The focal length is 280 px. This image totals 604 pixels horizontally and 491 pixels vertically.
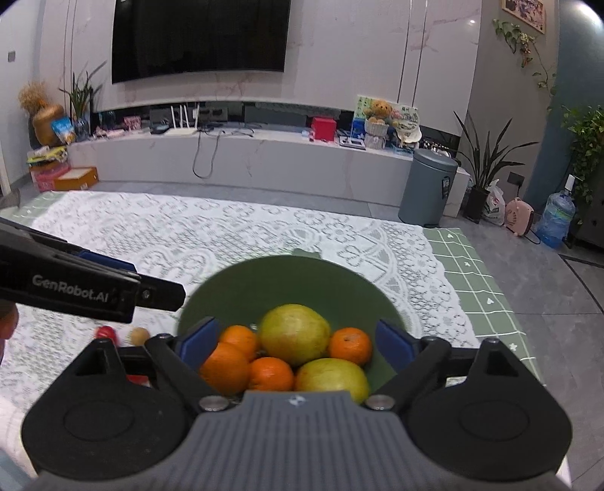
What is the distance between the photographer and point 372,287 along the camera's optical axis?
0.270 meters

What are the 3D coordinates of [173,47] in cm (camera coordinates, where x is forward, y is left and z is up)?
(125.7, 76.2, 126.8)

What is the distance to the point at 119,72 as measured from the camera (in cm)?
132.7

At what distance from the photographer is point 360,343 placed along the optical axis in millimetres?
251

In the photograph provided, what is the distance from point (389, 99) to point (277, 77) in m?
0.687

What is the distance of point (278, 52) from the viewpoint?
50.90 inches

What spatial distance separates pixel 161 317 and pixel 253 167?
1.363 m

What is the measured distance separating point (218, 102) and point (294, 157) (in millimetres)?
660

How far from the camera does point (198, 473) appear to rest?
0.113 feet

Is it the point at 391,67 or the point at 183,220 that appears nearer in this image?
the point at 183,220

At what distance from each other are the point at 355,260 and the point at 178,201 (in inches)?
15.10

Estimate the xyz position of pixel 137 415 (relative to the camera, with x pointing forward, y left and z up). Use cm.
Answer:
(4.6, 3.4, -3.5)

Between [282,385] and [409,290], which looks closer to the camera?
[282,385]

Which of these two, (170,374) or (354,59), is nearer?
(170,374)

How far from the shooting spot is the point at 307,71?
1.423 m

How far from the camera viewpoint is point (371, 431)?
46mm

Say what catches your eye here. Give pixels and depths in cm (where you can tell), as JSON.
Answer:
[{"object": "green checked mat", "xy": [476, 276], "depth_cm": 43.6}, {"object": "water jug", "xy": [555, 219]}, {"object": "grey bin", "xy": [427, 185], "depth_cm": 129.6}, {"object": "green bowl", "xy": [234, 280], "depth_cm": 28.0}, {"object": "small tan fruit", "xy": [139, 335]}]

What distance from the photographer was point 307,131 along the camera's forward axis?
164.4cm
